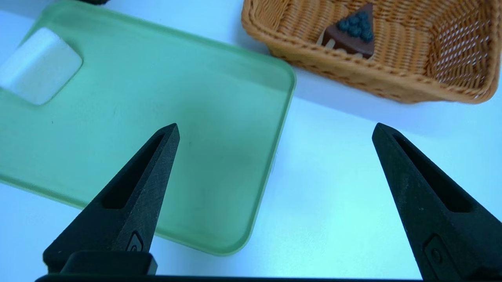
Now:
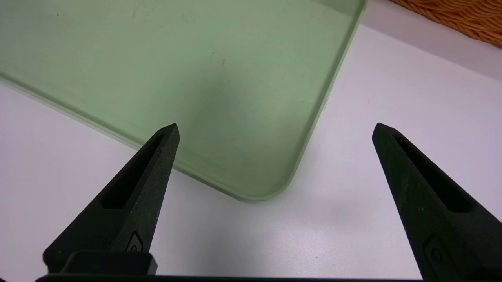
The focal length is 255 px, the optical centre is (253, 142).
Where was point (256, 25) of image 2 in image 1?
[212, 109]
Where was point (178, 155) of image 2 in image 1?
[162, 226]
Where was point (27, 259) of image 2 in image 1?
out of view
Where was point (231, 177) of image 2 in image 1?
[206, 238]
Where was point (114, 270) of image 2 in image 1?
on the gripper
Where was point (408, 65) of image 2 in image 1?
[334, 126]
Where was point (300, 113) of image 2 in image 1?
[254, 178]
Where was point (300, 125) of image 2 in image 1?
[255, 188]
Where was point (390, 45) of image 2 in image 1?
[319, 111]
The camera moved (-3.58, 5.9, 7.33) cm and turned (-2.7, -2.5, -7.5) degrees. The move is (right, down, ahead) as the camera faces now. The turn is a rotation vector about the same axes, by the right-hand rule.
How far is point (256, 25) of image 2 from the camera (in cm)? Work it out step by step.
Same point in image 1: (212, 109)
Lens distortion: small
Corrected for the turn = (212, 109) rotated by (2.7, 2.5, 7.5) degrees = (228, 93)
Disparity in y = 93 - 25 = 68 px
Pixels from centre = 93 - 142 = -49 px
Depth = (focal length · move down - pixels from centre · move ahead) / disparity = (255 · 5.9 - (-49) · 7.33) / 68 = (1504.5 - (-359.17)) / 68 = 1863.67 / 68 = 27.4 cm
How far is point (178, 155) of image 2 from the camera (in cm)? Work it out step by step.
Same point in image 1: (162, 226)
Lens distortion: small
Corrected for the turn = (162, 226) rotated by (2.7, 2.5, 7.5) degrees = (166, 200)
Disparity in y = 200 - 155 = 45 px
Pixels from centre = 200 - 142 = 58 px
Depth = (focal length · move down - pixels from centre · move ahead) / disparity = (255 · 5.9 - 58 · 7.33) / 45 = (1504.5 - 425.14) / 45 = 1079.36 / 45 = 24.0 cm
